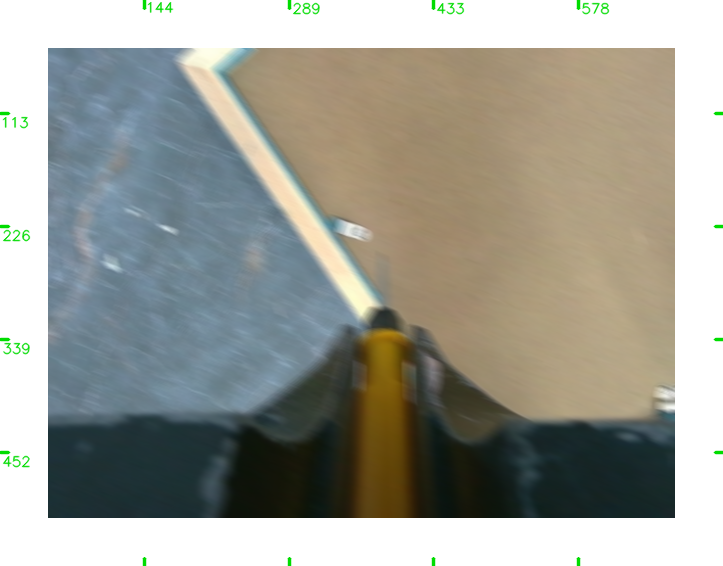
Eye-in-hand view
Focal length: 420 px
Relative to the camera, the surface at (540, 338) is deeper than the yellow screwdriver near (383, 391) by 0.135m.
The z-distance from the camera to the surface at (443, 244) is 0.237m.
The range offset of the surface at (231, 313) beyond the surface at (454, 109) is 0.061m.
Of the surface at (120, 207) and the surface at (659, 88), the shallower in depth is the surface at (659, 88).
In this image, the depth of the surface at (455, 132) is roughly 0.221m.
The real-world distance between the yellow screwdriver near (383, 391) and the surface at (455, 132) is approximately 0.162m.
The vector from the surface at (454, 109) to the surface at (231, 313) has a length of 0.183m.
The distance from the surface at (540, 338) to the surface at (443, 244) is 0.081m.
